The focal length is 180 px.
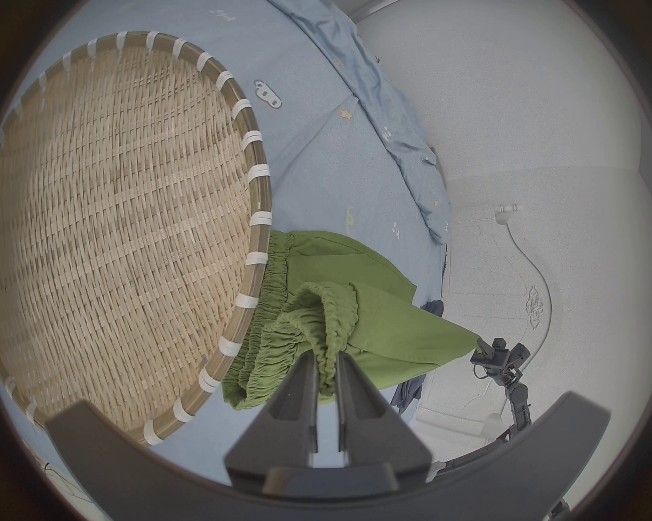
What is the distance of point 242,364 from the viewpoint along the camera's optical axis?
146 mm

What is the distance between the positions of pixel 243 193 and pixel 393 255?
38.7 cm

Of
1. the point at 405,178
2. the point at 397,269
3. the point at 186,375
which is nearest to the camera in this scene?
the point at 186,375

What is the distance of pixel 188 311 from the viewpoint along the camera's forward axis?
11.6 centimetres

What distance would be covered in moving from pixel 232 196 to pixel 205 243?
46 millimetres

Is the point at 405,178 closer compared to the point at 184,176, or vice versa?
the point at 184,176

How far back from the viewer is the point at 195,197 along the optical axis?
4.91 inches

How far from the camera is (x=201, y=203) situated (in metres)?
0.128

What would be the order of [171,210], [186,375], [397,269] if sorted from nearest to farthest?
1. [186,375]
2. [171,210]
3. [397,269]

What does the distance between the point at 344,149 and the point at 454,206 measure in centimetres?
141.9

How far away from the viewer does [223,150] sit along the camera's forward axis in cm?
11.8

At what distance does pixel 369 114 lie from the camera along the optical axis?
374 mm

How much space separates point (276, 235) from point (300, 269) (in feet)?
0.159

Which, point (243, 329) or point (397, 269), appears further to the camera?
point (397, 269)

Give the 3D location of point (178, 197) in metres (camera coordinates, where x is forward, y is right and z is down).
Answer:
(0.118, -0.125, -0.054)

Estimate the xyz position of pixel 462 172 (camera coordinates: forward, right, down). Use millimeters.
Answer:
(1262, 1253, -812)

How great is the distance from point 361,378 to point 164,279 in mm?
158

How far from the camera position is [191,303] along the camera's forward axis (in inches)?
4.71

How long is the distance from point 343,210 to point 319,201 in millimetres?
54

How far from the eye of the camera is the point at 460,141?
1037mm

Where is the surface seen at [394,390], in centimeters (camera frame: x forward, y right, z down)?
(45.4, 21.5, 40.8)

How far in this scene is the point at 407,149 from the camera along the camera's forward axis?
0.469m

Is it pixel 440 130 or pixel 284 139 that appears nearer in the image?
pixel 284 139
